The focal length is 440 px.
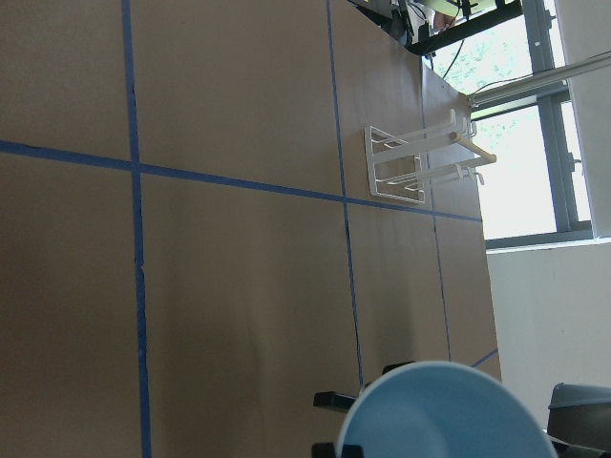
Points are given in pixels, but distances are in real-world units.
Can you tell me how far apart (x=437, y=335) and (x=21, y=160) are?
0.89 metres

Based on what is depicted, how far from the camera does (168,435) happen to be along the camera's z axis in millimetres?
443

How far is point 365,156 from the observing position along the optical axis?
2.756 feet

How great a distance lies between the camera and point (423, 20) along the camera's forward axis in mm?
1433

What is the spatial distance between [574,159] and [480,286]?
162.5 centimetres

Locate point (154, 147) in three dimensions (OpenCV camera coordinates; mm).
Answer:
(-161, -90, 472)

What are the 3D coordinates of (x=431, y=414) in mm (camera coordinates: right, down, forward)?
(73, 107, 260)

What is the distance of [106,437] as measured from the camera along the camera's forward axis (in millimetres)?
394

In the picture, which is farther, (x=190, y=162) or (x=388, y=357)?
(x=388, y=357)

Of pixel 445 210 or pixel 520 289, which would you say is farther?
pixel 520 289

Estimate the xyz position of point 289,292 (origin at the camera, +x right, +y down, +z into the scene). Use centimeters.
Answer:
(-2.3, 8.5, 61.8)

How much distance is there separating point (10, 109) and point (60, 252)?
0.410 ft

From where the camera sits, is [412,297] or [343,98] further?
[412,297]

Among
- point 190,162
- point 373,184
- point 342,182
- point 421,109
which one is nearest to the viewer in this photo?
point 190,162

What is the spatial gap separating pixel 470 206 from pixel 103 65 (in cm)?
112.0

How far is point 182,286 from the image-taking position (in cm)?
47.8

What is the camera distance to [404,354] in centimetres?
86.6

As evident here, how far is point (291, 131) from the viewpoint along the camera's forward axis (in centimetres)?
66.7

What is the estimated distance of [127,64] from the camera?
45.8cm

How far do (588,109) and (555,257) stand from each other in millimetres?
762

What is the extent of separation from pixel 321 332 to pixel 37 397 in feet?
1.28

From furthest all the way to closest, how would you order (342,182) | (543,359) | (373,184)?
(543,359), (373,184), (342,182)

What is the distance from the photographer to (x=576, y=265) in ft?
7.30
